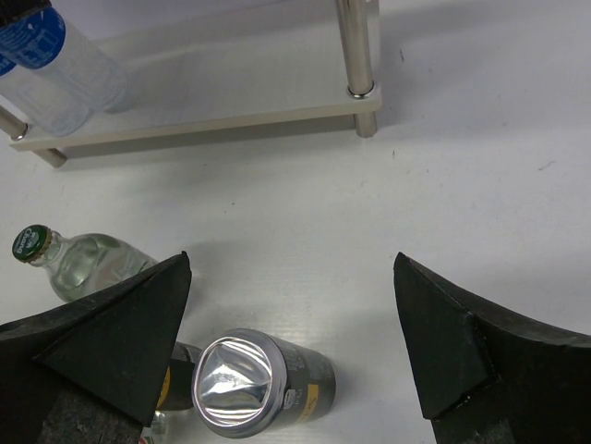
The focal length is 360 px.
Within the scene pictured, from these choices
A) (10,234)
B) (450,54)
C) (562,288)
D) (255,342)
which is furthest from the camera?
(10,234)

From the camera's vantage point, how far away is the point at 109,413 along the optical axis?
9.0cm

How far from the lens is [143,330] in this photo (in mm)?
109

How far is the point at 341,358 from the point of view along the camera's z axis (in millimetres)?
324

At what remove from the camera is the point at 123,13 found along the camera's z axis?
1.999ft

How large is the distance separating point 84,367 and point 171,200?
1.299ft

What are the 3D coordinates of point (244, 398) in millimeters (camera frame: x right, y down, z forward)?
(-30, 92, 186)

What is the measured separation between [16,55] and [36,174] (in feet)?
0.81

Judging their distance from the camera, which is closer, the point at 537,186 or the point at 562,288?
the point at 562,288

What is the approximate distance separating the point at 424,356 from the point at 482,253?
261 millimetres

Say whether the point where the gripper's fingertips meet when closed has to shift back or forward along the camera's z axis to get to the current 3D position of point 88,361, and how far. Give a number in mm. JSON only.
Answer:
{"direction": "back", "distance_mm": 67}

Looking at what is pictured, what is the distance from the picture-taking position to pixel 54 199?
507 millimetres

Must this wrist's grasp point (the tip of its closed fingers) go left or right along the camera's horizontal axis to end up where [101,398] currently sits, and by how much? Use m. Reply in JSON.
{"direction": "left", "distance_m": 0.044}

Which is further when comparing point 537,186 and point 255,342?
point 537,186

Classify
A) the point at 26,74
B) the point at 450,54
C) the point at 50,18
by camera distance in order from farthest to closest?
the point at 450,54
the point at 26,74
the point at 50,18

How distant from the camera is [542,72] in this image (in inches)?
16.17

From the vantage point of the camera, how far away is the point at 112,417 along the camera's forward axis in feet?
0.30

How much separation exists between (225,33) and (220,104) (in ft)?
0.43

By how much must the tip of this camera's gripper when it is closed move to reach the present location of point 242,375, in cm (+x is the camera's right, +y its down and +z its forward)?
(-2.7, 6.3, 4.3)

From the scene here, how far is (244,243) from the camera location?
0.40m

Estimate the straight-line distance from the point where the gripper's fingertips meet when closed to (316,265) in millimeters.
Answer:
223

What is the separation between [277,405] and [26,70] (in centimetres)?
44.1

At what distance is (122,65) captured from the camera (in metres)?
0.50

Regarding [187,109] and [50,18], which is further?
[187,109]

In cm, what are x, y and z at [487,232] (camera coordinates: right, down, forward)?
(17.5, 1.2, 34.3)

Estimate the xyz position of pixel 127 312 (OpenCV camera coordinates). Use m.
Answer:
(-0.048, 0.025, 0.099)

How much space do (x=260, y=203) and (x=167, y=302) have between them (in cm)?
29.8
